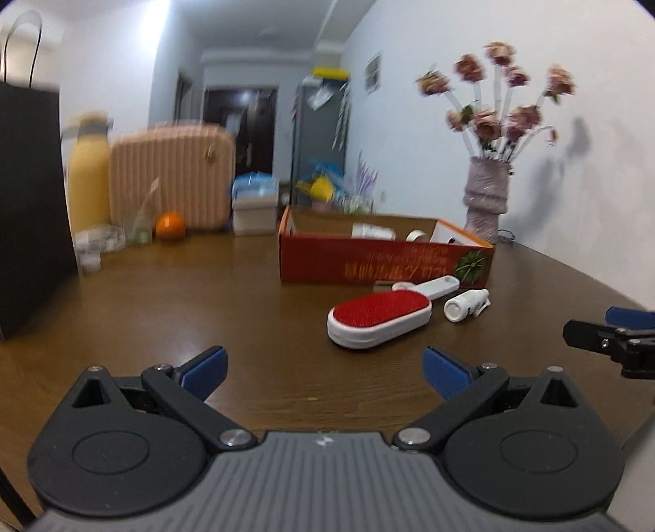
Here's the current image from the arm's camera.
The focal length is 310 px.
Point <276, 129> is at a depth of 4.4 m.
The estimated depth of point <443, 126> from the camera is 1.3 m.
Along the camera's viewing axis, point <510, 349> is 0.3 m out.
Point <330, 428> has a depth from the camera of 0.2 m.
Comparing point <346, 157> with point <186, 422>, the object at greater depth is point <346, 157>.
